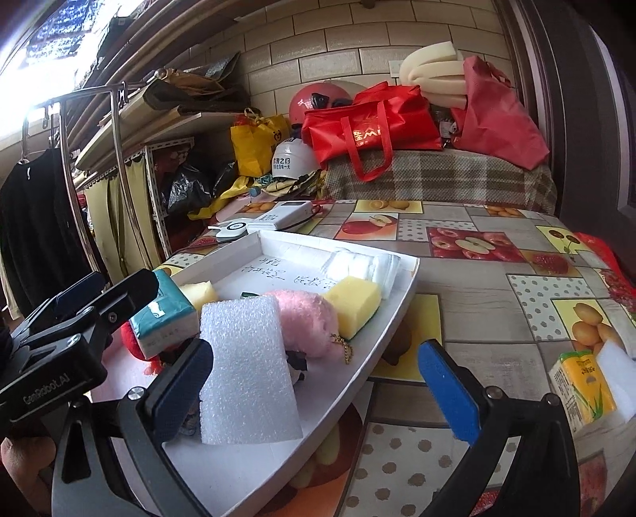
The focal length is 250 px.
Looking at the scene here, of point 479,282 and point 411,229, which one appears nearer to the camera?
point 479,282

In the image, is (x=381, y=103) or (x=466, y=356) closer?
(x=466, y=356)

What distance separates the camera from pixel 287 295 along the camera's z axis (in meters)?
0.176

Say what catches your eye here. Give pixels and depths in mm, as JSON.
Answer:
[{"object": "white foam block", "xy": [247, 370], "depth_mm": 117}]

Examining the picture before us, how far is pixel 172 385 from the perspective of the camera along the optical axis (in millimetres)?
70

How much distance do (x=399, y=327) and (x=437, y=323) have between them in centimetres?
3.9

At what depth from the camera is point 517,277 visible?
24.4cm

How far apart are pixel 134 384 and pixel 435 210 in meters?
0.595

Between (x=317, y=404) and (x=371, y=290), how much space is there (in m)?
0.113

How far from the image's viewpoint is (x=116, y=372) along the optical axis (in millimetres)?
182

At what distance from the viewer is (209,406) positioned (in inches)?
4.04

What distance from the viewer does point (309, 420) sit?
0.473ft

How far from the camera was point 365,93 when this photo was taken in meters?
0.616

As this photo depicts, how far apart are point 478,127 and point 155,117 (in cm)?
102.7

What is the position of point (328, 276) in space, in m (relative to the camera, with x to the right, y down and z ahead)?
(0.015, 0.008, 0.275)

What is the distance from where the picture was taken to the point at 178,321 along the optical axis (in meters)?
0.151

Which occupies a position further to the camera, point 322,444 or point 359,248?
point 359,248

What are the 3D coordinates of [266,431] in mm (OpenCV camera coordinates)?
(-23, 77, 97)
